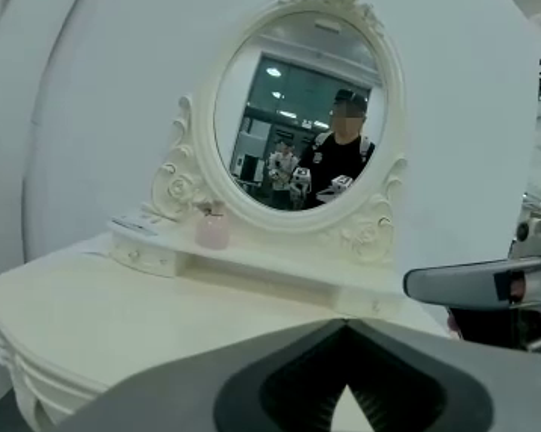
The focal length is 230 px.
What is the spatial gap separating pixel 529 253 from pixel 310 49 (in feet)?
2.175

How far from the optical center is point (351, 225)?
567 millimetres

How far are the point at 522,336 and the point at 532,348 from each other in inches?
1.01

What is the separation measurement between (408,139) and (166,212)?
67.1 cm

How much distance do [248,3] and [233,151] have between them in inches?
16.71

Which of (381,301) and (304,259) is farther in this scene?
(304,259)

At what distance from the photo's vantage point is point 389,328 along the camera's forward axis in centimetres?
8.8

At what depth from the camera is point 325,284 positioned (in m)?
0.479

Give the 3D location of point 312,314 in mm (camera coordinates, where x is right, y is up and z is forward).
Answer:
(84, -223, 487)

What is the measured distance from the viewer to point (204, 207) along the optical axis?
54.3 centimetres

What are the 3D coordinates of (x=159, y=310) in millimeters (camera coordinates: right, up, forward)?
(-211, -170, 413)

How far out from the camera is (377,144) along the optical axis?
551 millimetres

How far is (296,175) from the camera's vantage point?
60.4 cm

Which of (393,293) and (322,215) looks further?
(322,215)

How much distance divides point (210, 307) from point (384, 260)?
451mm

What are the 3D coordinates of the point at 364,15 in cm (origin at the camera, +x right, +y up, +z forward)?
(21.3, 54.2, 45.0)

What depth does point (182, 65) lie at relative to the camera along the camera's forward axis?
1.882 ft

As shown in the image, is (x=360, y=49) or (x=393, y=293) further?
(x=360, y=49)

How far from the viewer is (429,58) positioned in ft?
1.530

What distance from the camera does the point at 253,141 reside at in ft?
1.964

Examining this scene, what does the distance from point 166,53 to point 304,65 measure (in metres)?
0.397
